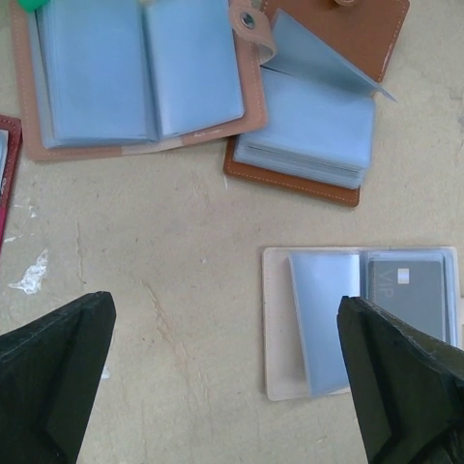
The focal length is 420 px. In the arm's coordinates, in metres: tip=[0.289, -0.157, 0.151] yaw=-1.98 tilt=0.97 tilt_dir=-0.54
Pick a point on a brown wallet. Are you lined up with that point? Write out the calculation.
Brown wallet: at (350, 23)
Where the gripper would land, going straight down: (194, 293)
Offset right in the picture ~ 0.102 m
Offset up in the picture ~ 0.189 m
Picture right, in the arm's axes = (cos(yaw), sin(yaw)) = (cos(-1.98), sin(-1.98)) = (-0.398, -0.917)
Picture up, in the arm's axes = (-sin(yaw), cos(yaw)) = (0.917, -0.398)
Move = offset right * picture right + offset up * picture up = 0.102 * (-0.398, -0.917) + 0.189 * (0.917, -0.398) = (0.133, -0.169) m
Target = tip + move = (0.289, -0.157) + (0.133, -0.169) = (0.422, -0.326) m
Length of the move = sqrt(0.133**2 + (-0.169)**2) = 0.215 m
Lined up (within 0.02 m)? 0.215 >= 0.02, so no
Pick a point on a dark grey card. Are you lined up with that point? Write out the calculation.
Dark grey card: at (407, 282)
Where the gripper would land, going straight down: (194, 293)
Offset right in the picture ~ 0.152 m
Offset up in the picture ~ 0.008 m
Picture right, in the arm's axes = (cos(yaw), sin(yaw)) = (cos(-1.98), sin(-1.98)) = (-0.398, -0.917)
Picture up, in the arm's axes = (-sin(yaw), cos(yaw)) = (0.917, -0.398)
Move = offset right * picture right + offset up * picture up = 0.152 * (-0.398, -0.917) + 0.008 * (0.917, -0.398) = (-0.053, -0.143) m
Target = tip + move = (0.289, -0.157) + (-0.053, -0.143) = (0.236, -0.300) m
Length of the move = sqrt((-0.053)**2 + (-0.143)**2) = 0.153 m
Lined up (within 0.02 m)? 0.153 >= 0.02, so no
